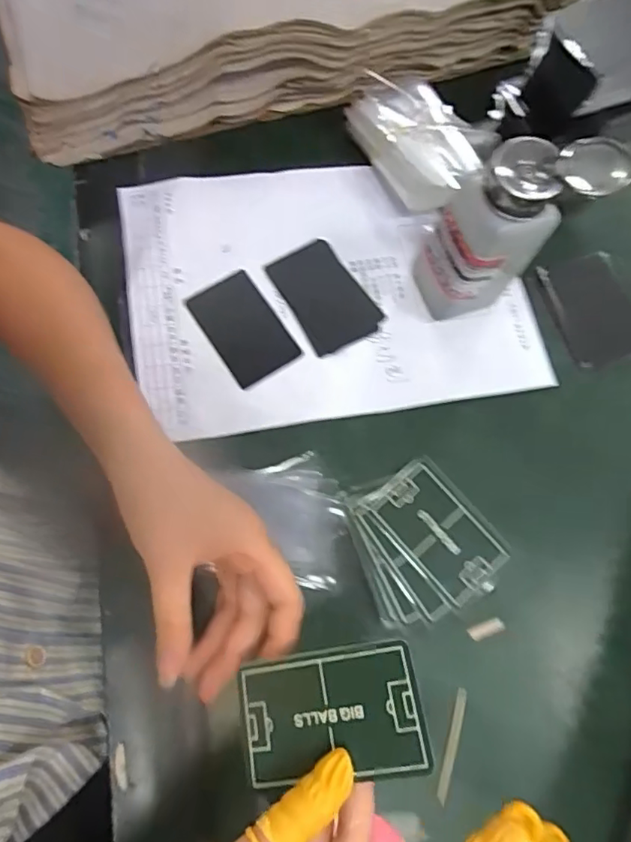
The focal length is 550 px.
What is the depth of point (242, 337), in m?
0.404
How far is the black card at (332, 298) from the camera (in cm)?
41.7
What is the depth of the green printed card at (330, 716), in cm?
25.0
